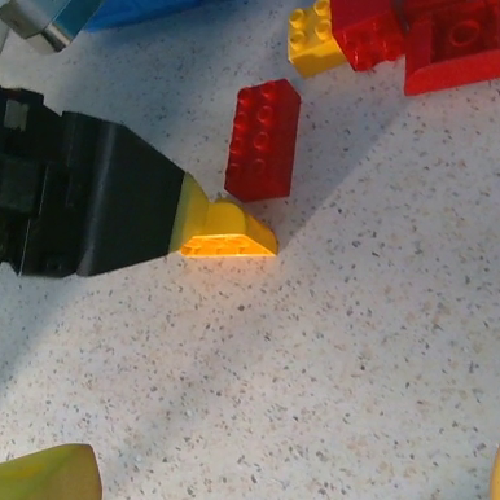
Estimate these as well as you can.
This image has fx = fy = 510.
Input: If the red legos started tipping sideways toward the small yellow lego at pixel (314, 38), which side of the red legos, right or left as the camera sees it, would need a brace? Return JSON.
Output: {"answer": "left"}
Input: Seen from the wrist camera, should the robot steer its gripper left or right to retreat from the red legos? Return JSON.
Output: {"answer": "left"}
